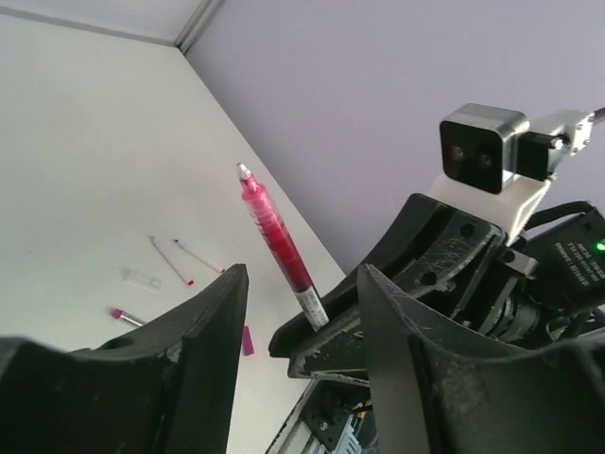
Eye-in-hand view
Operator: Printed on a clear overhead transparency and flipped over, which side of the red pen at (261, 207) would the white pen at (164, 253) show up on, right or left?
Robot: right
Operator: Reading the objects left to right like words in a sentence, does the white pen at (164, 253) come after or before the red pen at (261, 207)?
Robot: before
